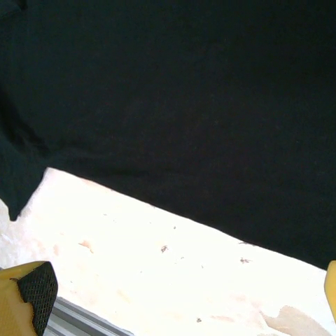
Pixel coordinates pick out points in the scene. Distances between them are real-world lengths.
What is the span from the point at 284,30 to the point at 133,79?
0.12 metres

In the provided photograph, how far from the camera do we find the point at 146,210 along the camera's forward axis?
24.3 centimetres

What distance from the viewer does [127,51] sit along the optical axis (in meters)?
0.22

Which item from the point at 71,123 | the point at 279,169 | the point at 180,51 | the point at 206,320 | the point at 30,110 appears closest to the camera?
the point at 279,169

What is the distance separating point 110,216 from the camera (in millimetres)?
272

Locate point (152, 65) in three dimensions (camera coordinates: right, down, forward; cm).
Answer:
(-1.2, -7.8, 21.3)

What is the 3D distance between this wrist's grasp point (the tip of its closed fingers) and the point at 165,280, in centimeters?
16.4

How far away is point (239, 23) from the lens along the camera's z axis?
169 mm

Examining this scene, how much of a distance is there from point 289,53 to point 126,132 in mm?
140

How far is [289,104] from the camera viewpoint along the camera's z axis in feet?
0.52

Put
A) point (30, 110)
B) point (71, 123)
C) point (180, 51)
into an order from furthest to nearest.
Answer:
point (30, 110) → point (71, 123) → point (180, 51)

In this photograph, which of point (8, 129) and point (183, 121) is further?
point (8, 129)

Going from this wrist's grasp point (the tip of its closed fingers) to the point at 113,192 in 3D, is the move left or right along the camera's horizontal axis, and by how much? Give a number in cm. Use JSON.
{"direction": "left", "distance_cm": 5.9}

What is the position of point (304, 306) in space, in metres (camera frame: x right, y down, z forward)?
(0.091, 0.093, 0.175)

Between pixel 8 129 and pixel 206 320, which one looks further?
pixel 8 129

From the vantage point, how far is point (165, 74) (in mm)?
207

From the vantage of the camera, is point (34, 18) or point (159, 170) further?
point (34, 18)

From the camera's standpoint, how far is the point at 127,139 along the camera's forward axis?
0.24 meters

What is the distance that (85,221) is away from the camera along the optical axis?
29.7 centimetres

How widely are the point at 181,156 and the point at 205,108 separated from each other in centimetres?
4.2

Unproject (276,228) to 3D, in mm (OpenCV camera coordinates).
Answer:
(72, 40, 176)

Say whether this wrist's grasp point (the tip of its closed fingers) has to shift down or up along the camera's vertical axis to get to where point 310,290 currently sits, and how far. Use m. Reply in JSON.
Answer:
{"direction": "down", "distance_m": 0.044}

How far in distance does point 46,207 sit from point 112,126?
153mm

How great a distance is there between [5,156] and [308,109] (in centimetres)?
35.9

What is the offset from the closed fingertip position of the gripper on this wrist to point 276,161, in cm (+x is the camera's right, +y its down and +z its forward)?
(6.1, -4.0, 7.7)

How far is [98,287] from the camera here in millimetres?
304

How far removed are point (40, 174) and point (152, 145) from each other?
171 mm
